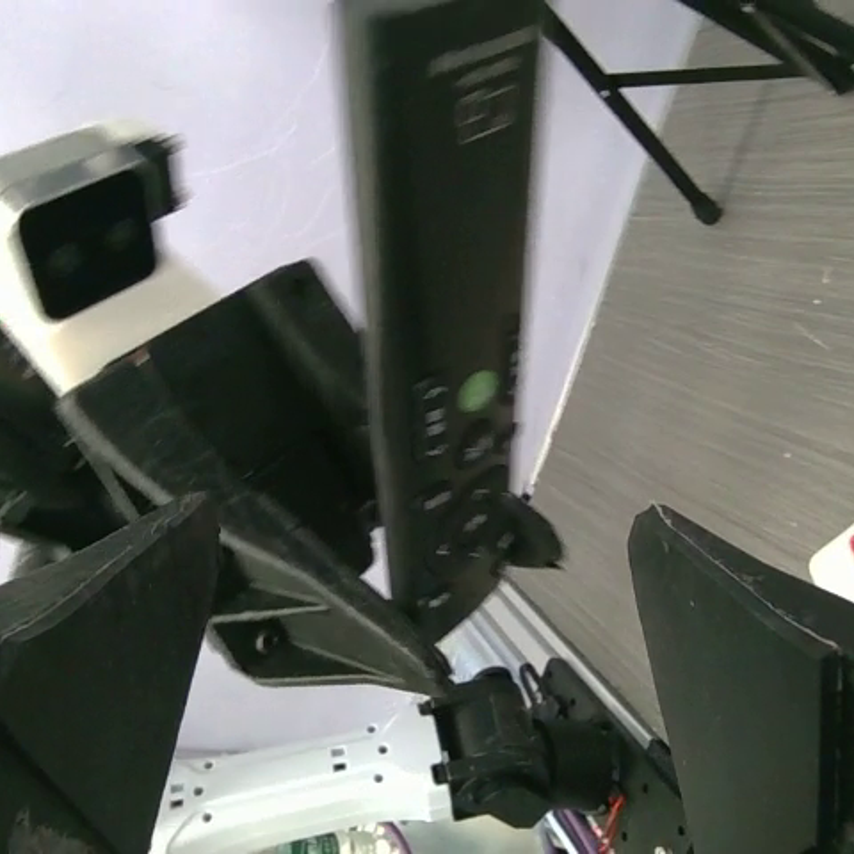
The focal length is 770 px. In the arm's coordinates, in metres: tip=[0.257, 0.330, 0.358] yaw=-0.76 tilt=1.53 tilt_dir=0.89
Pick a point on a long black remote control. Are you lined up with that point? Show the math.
Long black remote control: at (442, 54)
Going straight down, the gripper lands: right of the picture
Offset right in the picture ≈ 0.069 m (measured in the arm's xy plane; from this camera angle, the point appears left of the landing spot)
Offset up in the picture ≈ 0.029 m
Picture right, in the arm's axes = (cos(yaw), sin(yaw)) = (cos(-0.76), sin(-0.76)) = (0.725, -0.689)
Picture up, in the arm's axes = (-sin(yaw), cos(yaw)) = (0.689, 0.725)
Move = offset right × picture right + offset up × picture up = 0.069 × (0.725, -0.689) + 0.029 × (0.689, 0.725) = (0.070, -0.027) m
Goal = tip + move = (0.257, 0.330) + (0.070, -0.027) = (0.327, 0.303) m
Length of the move = √(0.070² + (-0.027)²) = 0.075 m
Lined up (within 0.02 m)? 0.075 ≥ 0.02, so no
